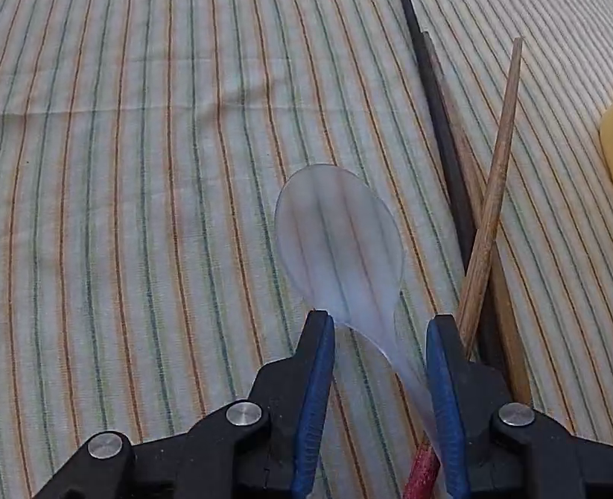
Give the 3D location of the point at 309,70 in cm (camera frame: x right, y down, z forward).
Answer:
(0.0, -6.9, 17.0)

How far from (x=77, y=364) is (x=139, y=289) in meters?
0.03

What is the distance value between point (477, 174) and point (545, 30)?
0.434ft

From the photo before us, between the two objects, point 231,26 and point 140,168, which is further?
point 231,26

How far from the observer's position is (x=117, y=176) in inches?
5.48

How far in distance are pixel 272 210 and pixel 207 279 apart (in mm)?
30

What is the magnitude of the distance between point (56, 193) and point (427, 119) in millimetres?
139

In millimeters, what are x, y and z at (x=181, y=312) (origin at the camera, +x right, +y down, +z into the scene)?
(-36, 18, 127)

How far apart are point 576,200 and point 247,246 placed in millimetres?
135

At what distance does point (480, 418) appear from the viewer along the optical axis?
0.256 ft

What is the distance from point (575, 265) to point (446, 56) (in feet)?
0.36

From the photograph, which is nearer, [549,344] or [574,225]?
[549,344]

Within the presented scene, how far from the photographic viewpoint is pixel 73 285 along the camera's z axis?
0.12m

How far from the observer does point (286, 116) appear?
0.523ft

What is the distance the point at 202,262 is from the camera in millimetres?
134

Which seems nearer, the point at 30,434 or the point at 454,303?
the point at 30,434

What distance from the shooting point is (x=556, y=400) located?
0.13m

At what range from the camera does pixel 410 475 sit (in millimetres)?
117

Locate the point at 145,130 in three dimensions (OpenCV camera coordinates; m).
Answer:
(-0.056, -0.039, 0.147)

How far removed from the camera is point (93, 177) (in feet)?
0.45

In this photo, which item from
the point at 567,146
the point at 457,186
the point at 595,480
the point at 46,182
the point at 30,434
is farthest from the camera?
the point at 567,146

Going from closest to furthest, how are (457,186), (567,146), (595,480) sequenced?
(595,480) < (457,186) < (567,146)

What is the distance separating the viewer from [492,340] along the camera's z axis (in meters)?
0.14
